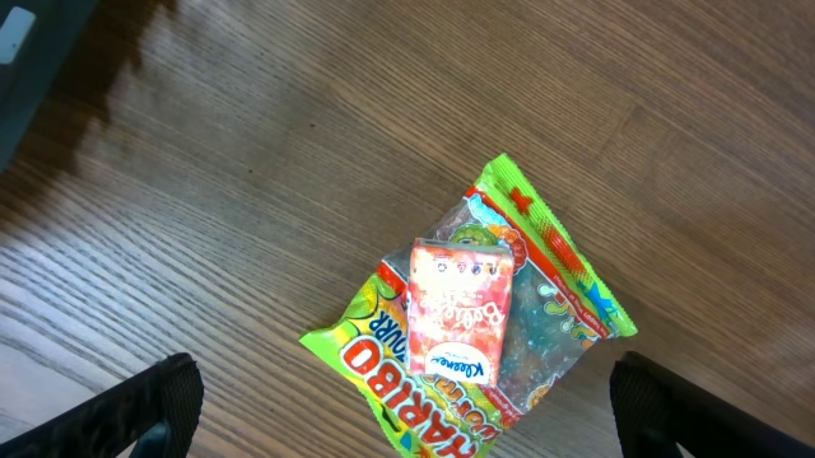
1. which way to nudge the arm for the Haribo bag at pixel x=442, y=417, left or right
right
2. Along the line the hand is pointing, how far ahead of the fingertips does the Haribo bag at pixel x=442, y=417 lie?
about 10.2 cm
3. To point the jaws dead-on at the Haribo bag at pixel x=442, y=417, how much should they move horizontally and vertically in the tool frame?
right by 2.1 cm, down by 13.9 cm
